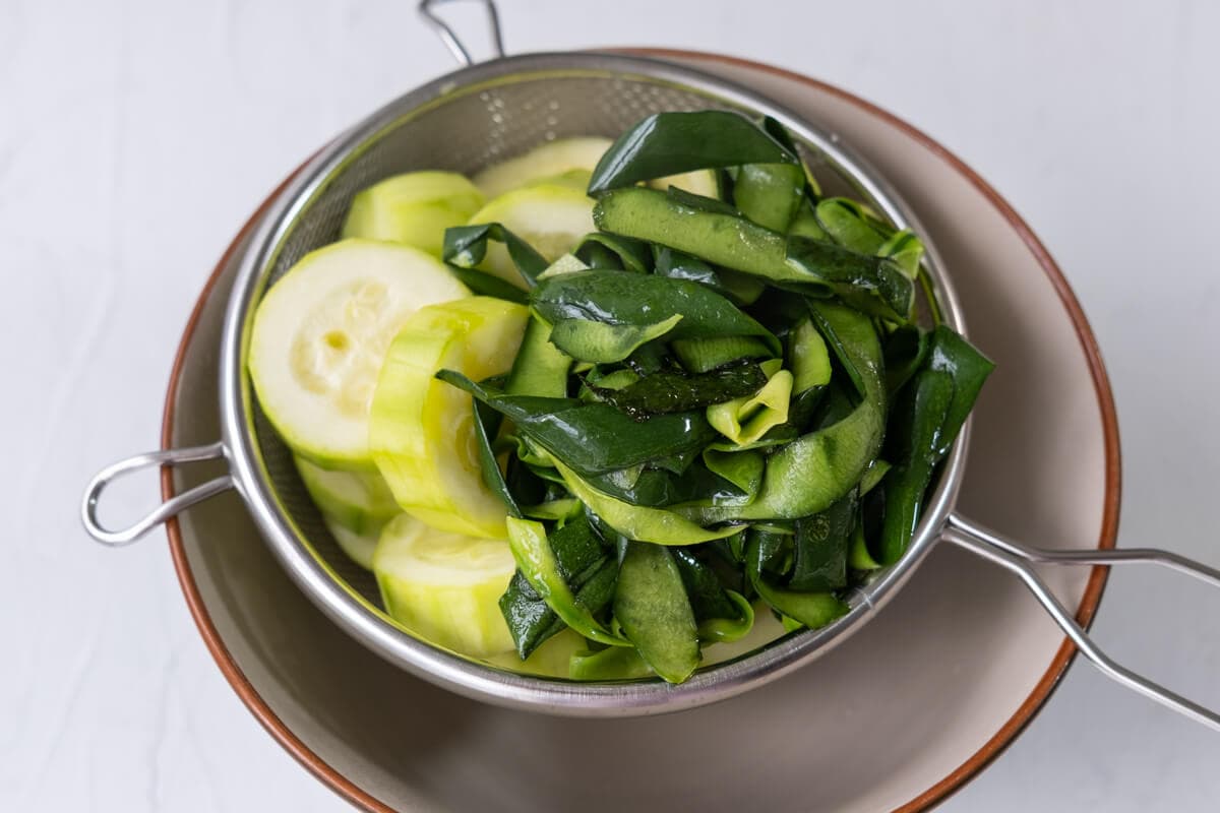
* **est. distance the wire handle seen at (x=165, y=506) to the sliced zucchini round seen at (x=441, y=411):** 81 mm
* **distance camera to the sliced zucchini round seen at (x=441, y=411):** 435 mm
* **Distance (the point at (x=524, y=165), the point at (x=160, y=85)):** 153 mm
* **the point at (x=671, y=357) distance from the point at (x=236, y=77):** 252 mm
* **camera range to the wire handle seen at (x=165, y=506):** 448 mm
